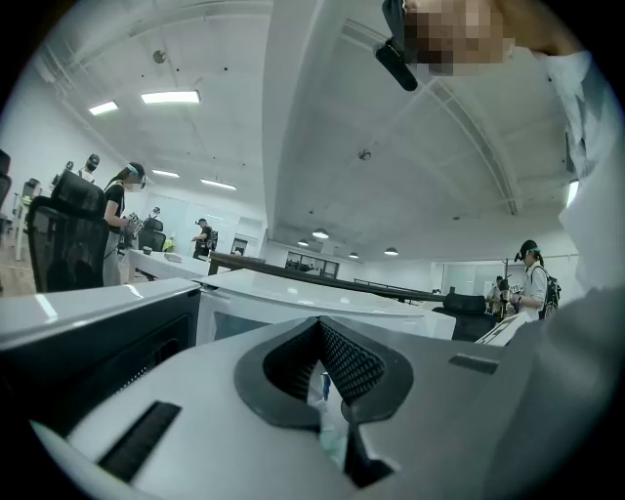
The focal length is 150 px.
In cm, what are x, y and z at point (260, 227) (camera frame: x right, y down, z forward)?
(-196.8, -75.0, 522.5)

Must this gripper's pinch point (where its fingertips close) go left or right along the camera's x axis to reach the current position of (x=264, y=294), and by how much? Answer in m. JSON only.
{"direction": "left", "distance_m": 0.069}

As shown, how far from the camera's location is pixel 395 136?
2005 millimetres

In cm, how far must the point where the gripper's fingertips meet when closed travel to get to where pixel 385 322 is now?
15.0

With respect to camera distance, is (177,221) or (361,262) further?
(361,262)

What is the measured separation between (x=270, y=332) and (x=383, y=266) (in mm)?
7214

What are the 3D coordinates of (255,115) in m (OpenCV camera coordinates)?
(-1.111, -2.517, 2.144)

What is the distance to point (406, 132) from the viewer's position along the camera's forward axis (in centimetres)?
185.5

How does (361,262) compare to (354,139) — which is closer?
(354,139)

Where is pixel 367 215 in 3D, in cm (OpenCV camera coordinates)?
(181.3, -107.7, 472.0)

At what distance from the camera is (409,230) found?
4929 millimetres

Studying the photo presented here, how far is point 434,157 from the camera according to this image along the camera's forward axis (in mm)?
2099

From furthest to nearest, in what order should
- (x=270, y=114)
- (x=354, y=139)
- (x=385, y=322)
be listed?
1. (x=354, y=139)
2. (x=270, y=114)
3. (x=385, y=322)

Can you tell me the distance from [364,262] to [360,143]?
5.293 metres

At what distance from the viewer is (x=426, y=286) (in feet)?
16.885

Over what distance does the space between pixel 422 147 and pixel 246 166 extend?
4339 mm

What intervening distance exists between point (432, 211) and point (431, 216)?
0.886ft

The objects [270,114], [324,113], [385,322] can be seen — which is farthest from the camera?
[324,113]

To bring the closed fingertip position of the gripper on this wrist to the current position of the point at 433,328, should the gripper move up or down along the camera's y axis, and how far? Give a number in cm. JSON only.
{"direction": "down", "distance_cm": 9.2}

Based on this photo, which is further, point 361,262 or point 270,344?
point 361,262

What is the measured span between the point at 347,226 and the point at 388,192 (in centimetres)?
232.4

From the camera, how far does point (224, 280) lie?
182mm

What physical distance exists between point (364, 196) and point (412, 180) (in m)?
1.340

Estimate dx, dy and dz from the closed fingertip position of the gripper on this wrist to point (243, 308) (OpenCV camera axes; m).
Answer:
(-0.090, 0.018, 0.047)

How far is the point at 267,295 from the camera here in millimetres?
170

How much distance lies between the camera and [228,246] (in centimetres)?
455.9

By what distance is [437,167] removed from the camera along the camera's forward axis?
2277mm
